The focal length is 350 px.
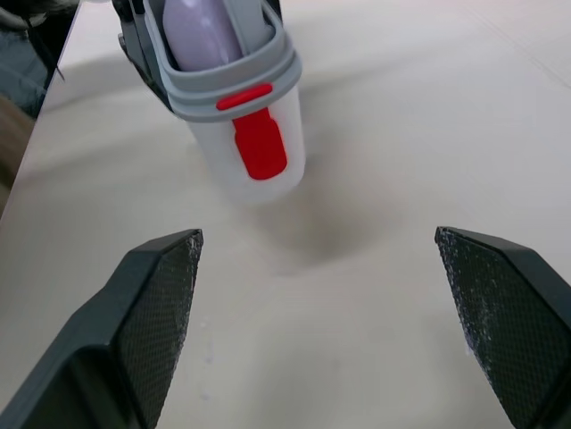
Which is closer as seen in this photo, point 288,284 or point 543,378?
point 543,378

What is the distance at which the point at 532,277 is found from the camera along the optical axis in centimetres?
6.6

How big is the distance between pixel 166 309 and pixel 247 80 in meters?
0.070

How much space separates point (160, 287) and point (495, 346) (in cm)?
7.3

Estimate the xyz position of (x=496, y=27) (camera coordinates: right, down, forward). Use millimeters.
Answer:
(170, -154, 279)

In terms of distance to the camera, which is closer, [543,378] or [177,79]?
[543,378]

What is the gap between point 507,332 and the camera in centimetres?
7.1

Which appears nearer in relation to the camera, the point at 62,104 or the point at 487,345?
the point at 487,345

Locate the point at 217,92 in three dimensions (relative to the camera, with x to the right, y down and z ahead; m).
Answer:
(-0.021, -0.038, 0.105)

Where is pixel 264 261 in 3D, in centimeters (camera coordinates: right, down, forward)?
(-1.2, 2.3, 17.9)

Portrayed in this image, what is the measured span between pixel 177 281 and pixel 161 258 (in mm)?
11

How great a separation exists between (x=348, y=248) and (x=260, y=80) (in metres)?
0.098

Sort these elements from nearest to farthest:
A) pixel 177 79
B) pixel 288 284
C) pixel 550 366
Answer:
pixel 550 366 → pixel 177 79 → pixel 288 284

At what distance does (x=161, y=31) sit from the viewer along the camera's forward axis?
0.116 m

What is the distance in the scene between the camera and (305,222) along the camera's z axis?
190 millimetres

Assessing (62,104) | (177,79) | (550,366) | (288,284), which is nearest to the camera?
(550,366)

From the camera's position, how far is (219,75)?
4.04 inches

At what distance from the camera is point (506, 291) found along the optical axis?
7.1cm

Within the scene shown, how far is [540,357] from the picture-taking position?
62 millimetres

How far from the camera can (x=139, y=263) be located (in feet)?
0.230

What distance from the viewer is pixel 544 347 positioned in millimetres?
61
